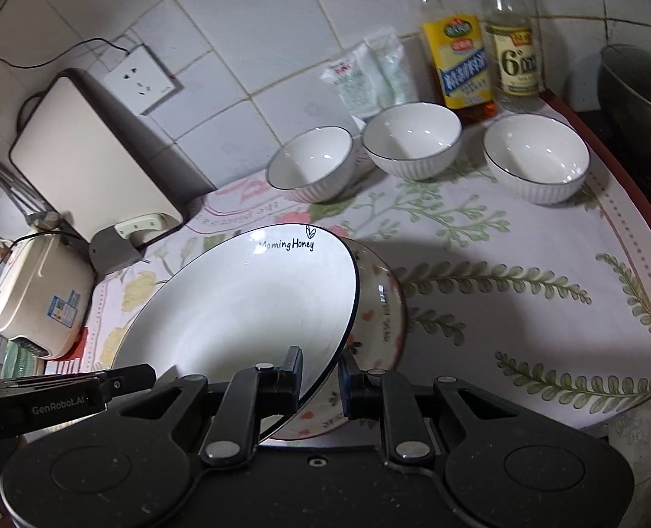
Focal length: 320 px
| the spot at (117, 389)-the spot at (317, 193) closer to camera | spot at (117, 389) |
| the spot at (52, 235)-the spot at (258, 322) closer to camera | spot at (258, 322) |
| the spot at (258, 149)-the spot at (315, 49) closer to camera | spot at (315, 49) |
